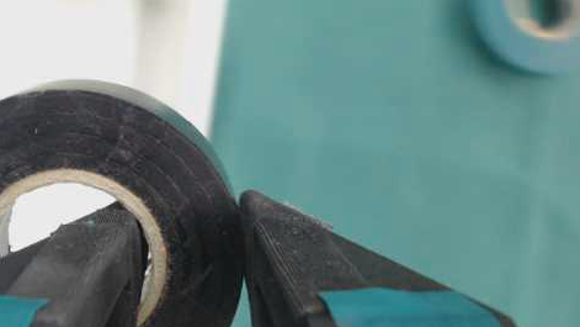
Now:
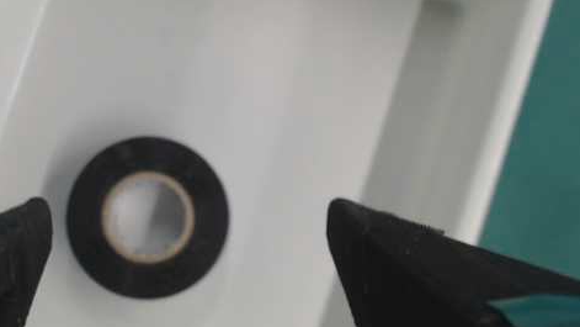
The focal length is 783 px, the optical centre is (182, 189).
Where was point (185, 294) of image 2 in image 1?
out of view
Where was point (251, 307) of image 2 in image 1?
hidden
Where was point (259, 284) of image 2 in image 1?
hidden
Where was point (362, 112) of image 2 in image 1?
hidden
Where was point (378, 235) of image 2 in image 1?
on the gripper
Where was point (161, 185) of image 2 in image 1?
out of view
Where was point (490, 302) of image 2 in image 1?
on the gripper
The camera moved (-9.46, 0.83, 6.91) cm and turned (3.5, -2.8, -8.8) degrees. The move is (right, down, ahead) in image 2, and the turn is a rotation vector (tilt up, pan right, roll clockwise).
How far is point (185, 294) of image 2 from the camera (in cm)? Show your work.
Match in image 1: out of view, so can't triangulate
Estimated depth ~ 33.9 cm
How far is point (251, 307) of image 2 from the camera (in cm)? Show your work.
Match in image 1: hidden, so can't triangulate
Estimated depth ~ 33.8 cm
